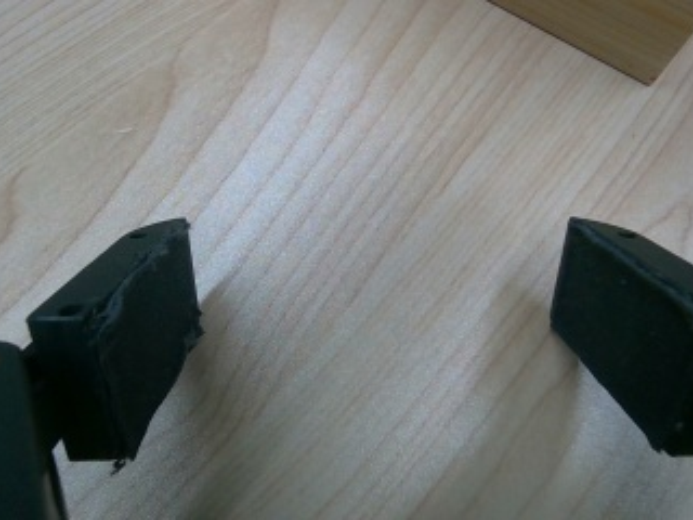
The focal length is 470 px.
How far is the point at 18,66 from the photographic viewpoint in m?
0.13

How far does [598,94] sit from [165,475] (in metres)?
0.14

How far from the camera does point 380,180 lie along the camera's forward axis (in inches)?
4.55

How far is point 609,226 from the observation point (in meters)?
0.08

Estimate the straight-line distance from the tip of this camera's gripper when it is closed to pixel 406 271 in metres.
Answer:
0.007

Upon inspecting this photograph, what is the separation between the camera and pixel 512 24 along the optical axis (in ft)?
0.46

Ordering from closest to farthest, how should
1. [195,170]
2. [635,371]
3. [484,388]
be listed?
[635,371]
[484,388]
[195,170]

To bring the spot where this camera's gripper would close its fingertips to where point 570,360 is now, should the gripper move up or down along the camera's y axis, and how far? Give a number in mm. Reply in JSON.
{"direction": "down", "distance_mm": 19}

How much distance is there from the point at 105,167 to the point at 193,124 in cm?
2.4

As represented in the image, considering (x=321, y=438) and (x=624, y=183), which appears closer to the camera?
(x=321, y=438)

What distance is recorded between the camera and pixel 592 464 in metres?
0.09

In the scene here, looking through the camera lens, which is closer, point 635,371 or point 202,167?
point 635,371

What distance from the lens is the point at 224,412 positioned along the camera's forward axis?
9.2 centimetres

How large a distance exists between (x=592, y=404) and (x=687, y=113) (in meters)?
0.09

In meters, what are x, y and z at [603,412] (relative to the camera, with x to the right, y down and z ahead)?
(0.051, 0.030, 0.093)

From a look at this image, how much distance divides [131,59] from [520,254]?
0.385ft

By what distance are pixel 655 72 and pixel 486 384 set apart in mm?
98

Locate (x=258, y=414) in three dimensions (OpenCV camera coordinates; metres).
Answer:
(-0.017, 0.030, 0.092)

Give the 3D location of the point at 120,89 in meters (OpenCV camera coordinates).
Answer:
(-0.062, -0.046, 0.127)

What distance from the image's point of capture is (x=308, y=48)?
134 millimetres

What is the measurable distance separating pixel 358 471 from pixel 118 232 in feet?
0.25

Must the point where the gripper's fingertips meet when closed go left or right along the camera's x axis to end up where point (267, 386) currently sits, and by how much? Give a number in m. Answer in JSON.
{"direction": "left", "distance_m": 0.025}

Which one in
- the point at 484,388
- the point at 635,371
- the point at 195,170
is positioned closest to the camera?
the point at 635,371

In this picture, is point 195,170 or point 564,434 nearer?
point 564,434

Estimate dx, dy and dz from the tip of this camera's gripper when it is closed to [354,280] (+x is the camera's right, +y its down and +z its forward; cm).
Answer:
(-0.8, 0.2, -0.7)

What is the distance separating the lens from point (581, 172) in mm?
118

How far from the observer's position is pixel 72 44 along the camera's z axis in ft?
0.44
